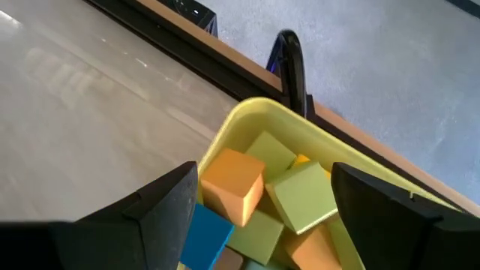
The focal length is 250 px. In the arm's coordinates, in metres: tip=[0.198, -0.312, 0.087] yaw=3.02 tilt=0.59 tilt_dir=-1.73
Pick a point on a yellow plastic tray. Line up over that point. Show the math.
Yellow plastic tray: at (259, 115)
Where the gripper would land: (256, 180)
Error right in the image: about 0.003 m
Error up in the image: about 0.041 m
Image right, in the arm's axes = (cos(yaw), sin(yaw)) = (cos(3.02), sin(3.02)) = (-0.993, 0.121)
Image up, in the arm's axes = (-sin(yaw), cos(yaw)) = (-0.121, -0.993)
Move = error right * image right + error up * image up = 0.003 * (-0.993, 0.121) + 0.041 * (-0.121, -0.993) = (-0.008, -0.040) m
New position = tip + move = (0.198, -0.312) + (-0.008, -0.040) = (0.190, -0.352) m
Distance to move = sqrt((-0.008)^2 + (-0.040)^2) = 0.041 m
Lined up already (within 0.02 m)? 0.041 >= 0.02, so no
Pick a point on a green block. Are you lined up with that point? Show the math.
Green block: at (298, 190)
Where the gripper would land: (256, 180)
Error right in the image: about 0.023 m
Error up in the image: about -0.005 m
Image right, in the arm's axes = (cos(yaw), sin(yaw)) = (cos(3.02), sin(3.02)) = (-0.993, 0.121)
Image up, in the arm's axes = (-sin(yaw), cos(yaw)) = (-0.121, -0.993)
Move = error right * image right + error up * image up = 0.023 * (-0.993, 0.121) + (-0.005) * (-0.121, -0.993) = (-0.022, 0.008) m
New position = tip + move = (0.198, -0.312) + (-0.022, 0.008) = (0.176, -0.304) m
Distance to move = sqrt((-0.022)^2 + 0.008^2) = 0.023 m
Lined up (within 0.02 m)? 0.023 >= 0.02, so no
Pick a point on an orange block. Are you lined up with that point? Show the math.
Orange block: at (232, 178)
Where the gripper would land: (256, 180)
Error right in the image: about -0.012 m
Error up in the image: about 0.002 m
Image right, in the arm's axes = (cos(yaw), sin(yaw)) = (cos(3.02), sin(3.02)) = (-0.993, 0.121)
Image up, in the arm's axes = (-sin(yaw), cos(yaw)) = (-0.121, -0.993)
Move = error right * image right + error up * image up = -0.012 * (-0.993, 0.121) + 0.002 * (-0.121, -0.993) = (0.012, -0.003) m
New position = tip + move = (0.198, -0.312) + (0.012, -0.003) = (0.210, -0.315) m
Distance to move = sqrt(0.012^2 + (-0.003)^2) = 0.012 m
Lined up (within 0.02 m)? 0.012 < 0.02, so yes
